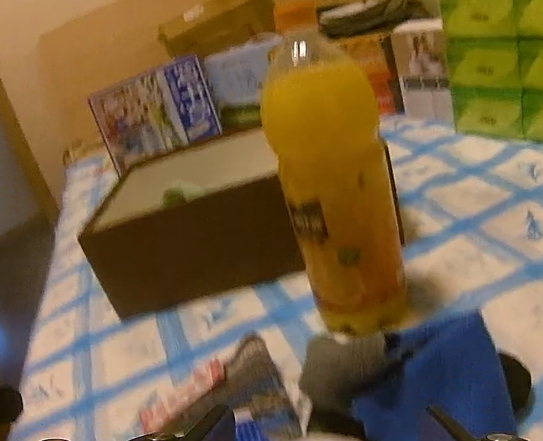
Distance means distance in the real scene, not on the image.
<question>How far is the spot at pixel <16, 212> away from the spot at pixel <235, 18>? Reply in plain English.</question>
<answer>I get 204.1 centimeters.</answer>
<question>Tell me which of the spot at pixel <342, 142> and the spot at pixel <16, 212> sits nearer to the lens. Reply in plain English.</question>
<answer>It looks like the spot at pixel <342, 142> is nearer.</answer>
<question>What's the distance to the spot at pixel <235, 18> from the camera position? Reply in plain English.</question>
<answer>Maybe 164.6 centimeters.</answer>
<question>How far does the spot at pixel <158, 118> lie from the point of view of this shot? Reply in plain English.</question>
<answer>Its depth is about 111.3 centimeters.</answer>
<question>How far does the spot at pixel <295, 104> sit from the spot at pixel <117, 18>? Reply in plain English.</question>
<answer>approx 166.0 centimeters</answer>
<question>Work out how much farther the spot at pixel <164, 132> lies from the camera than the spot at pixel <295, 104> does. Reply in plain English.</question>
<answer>Roughly 78.9 centimeters.</answer>
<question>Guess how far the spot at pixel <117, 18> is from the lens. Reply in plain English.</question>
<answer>Its depth is about 169.7 centimeters.</answer>
